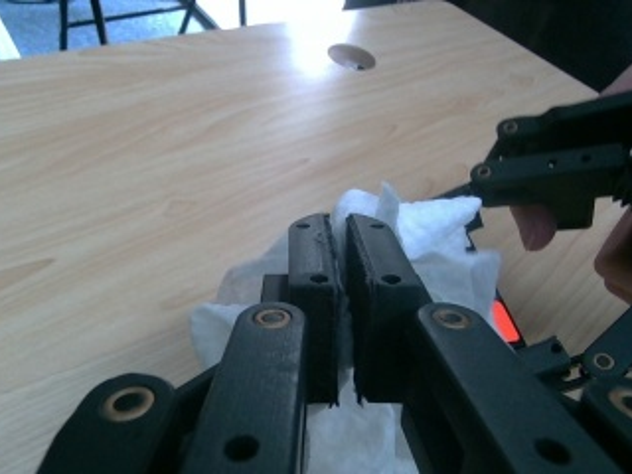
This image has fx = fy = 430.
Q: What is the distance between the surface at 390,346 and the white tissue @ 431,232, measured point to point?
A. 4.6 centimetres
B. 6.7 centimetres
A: A
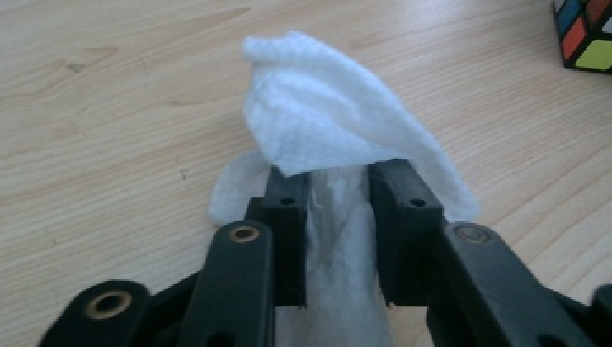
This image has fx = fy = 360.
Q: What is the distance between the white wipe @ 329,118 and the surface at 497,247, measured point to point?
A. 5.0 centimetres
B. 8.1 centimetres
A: A
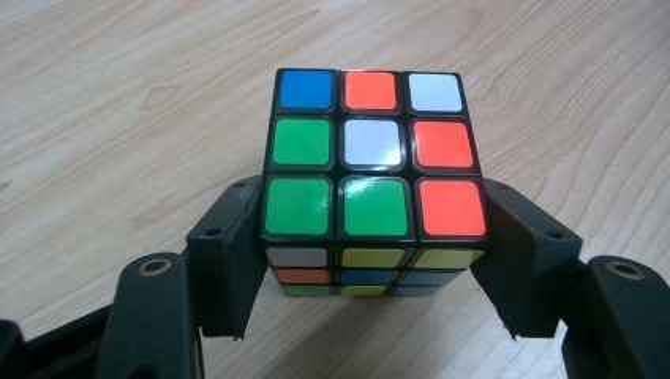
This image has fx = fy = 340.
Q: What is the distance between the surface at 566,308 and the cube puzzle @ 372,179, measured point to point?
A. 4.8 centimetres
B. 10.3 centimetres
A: A
